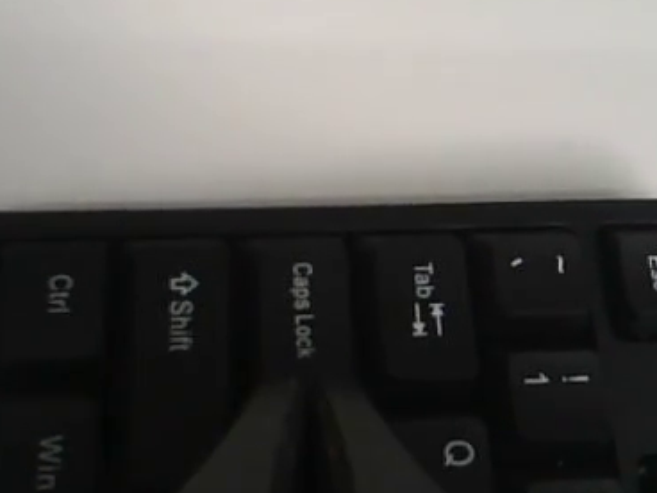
Projected onto the approach axis, the distance from the fingertips to the key @ (x=50, y=283) comes to 1 inch.
The separation between the fingertips and the keyboard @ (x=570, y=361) measures 2 inches.
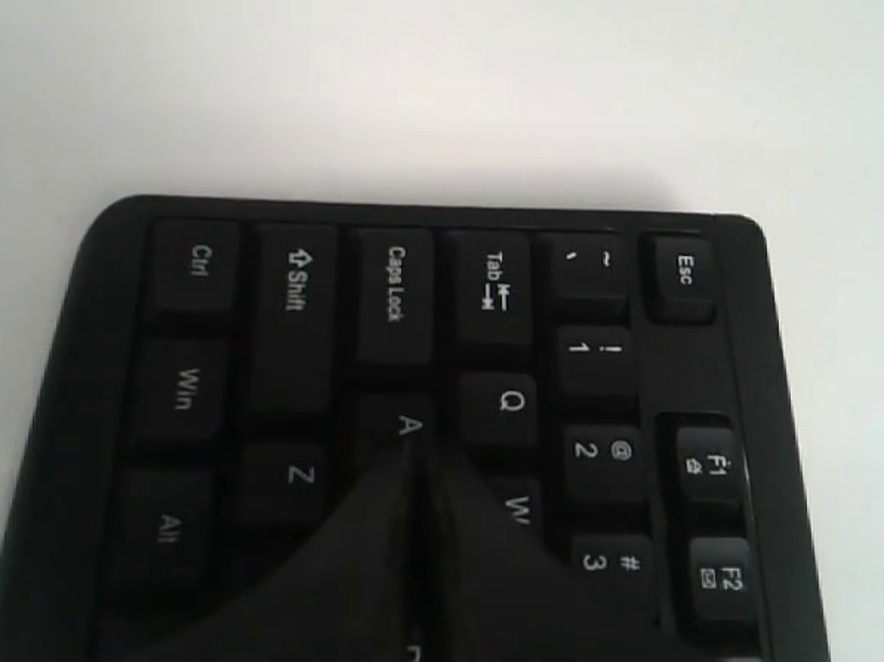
Projected onto the approach axis, the distance from the fingertips to the keyboard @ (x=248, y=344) comes to 1 inch.
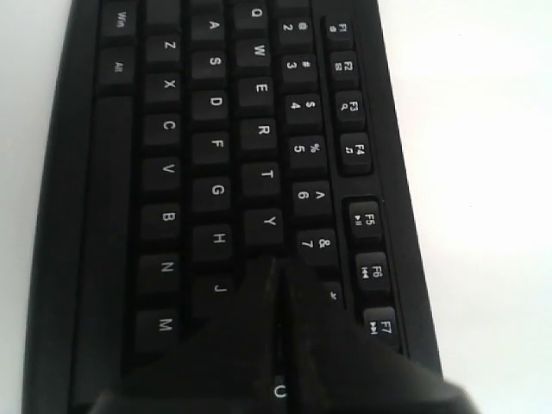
Projected onto the approach axis, the distance from the fingertips to the key @ (x=355, y=155) comes to 2 inches.
